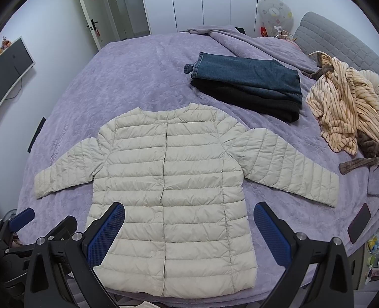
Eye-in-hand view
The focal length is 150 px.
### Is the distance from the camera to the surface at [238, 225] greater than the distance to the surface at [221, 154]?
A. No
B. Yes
A.

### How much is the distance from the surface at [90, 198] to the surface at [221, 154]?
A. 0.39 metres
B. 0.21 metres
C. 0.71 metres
A.

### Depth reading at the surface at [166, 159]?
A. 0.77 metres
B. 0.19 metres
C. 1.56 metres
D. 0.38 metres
D.

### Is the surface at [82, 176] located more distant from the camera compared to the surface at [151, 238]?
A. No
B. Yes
B.

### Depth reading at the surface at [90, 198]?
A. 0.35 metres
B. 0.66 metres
A.

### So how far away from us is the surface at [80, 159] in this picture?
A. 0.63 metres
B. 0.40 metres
B.

